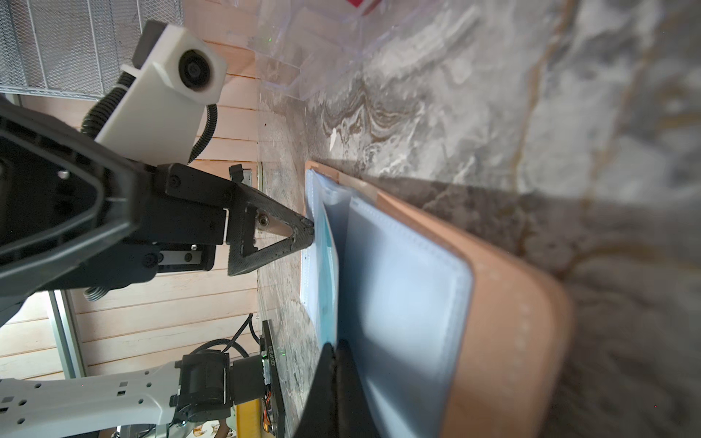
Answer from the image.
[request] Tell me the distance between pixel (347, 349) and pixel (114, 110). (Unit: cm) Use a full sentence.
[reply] The real-world distance between pixel (347, 349) and pixel (114, 110) is approximately 17.6 centimeters.
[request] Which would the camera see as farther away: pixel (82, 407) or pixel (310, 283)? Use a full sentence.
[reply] Comparing pixel (310, 283) and pixel (82, 407), the more distant object is pixel (82, 407).
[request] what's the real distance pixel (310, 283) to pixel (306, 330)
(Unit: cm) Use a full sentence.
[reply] From pixel (310, 283) to pixel (306, 330) it is 7.3 centimeters.
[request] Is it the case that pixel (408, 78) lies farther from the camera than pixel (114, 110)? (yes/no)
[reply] no
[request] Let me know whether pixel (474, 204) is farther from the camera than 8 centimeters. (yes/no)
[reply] no
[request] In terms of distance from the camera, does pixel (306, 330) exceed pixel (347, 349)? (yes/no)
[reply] yes
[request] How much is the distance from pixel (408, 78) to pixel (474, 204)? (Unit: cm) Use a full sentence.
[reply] In the real scene, pixel (408, 78) and pixel (474, 204) are separated by 4.4 centimeters, point to point.
